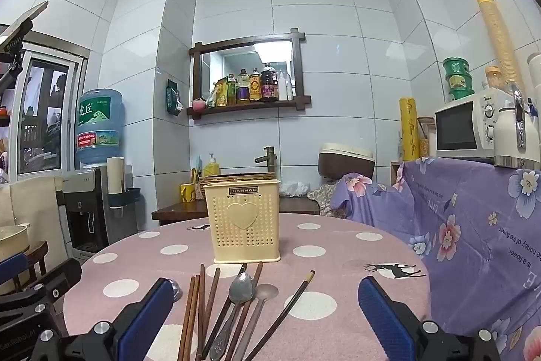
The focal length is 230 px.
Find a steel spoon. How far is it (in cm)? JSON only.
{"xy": [241, 289], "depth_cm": 31.0}
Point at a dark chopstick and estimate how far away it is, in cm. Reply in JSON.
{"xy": [311, 274], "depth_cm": 37.3}
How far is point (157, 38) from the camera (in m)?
0.906
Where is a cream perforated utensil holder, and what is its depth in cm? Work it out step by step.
Pixel: (242, 209)
Edges: (209, 223), (278, 220)
Apparent size = sqrt((278 - 209)**2 + (223 - 220)**2) = 69 px
Physical size ~ 13.1 cm
Distance from the camera = focal length * physical size / apparent size = 230 * 13.1 / 69 = 43.7 cm
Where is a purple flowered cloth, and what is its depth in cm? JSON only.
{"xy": [442, 205], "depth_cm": 67.1}
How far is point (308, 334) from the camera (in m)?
0.235
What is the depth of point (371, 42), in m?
1.091
